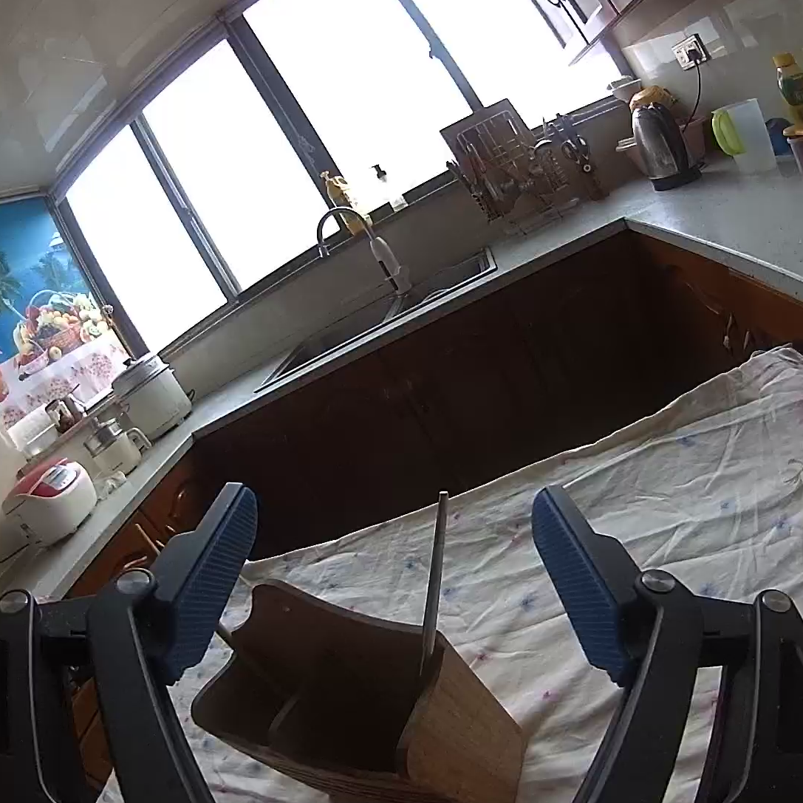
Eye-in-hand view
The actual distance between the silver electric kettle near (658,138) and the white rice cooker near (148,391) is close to 190.2 centimeters.
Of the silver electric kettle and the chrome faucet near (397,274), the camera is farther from the chrome faucet.
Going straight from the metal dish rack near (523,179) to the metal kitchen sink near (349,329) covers 77.1 centimeters.
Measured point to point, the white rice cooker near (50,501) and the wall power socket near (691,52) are 230.9 centimeters apart.
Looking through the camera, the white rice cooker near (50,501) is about 99.5 centimeters away.
